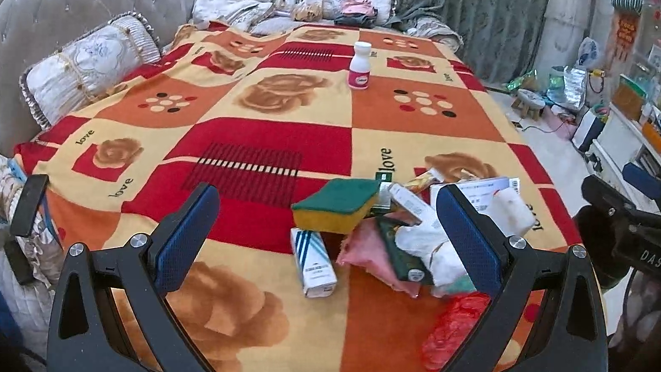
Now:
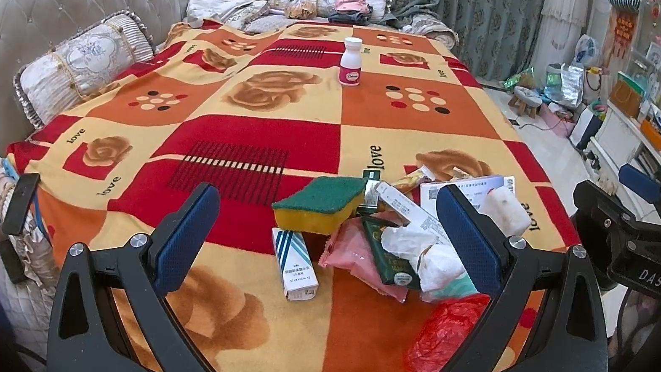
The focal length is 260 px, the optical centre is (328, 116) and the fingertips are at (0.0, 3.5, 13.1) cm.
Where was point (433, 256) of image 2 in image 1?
[445, 253]
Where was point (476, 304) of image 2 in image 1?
[486, 297]
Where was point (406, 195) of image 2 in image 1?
[417, 196]
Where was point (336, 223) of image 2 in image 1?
[352, 223]
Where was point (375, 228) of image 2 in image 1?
[389, 228]
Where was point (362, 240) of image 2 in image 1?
[377, 239]
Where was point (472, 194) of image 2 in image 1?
[479, 194]
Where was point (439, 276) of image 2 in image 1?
[451, 272]
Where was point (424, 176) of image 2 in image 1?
[433, 178]
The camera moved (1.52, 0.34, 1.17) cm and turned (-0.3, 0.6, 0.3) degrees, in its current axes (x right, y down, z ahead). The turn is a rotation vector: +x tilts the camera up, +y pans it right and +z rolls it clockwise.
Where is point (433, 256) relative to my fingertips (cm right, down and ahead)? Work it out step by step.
Same point in image 1: (445, 253)
Lens distortion: too large to triangulate
Depth by eye ≈ 18.1 cm
Right of the camera ≈ 8.7 cm
Down from the camera ≈ 11.6 cm
From the fingertips = (right, down, depth) − fingertips = (8.7, 11.6, 18.1) − (0.0, 3.5, 13.1) = (8.7, 8.1, 5.0) cm
If I closed now, would that point be between the fingertips? no
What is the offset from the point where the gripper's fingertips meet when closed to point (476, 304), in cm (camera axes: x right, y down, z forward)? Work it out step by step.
Same point in image 1: (486, 297)
Lens distortion: too large to triangulate
Depth by eye ≈ 14.8 cm
Right of the camera ≈ 12.5 cm
Down from the camera ≈ 15.8 cm
From the fingertips = (right, down, depth) − fingertips = (12.5, 15.8, 14.8) − (0.0, 3.5, 13.1) = (12.5, 12.3, 1.7) cm
If I closed now, would that point be between the fingertips? no
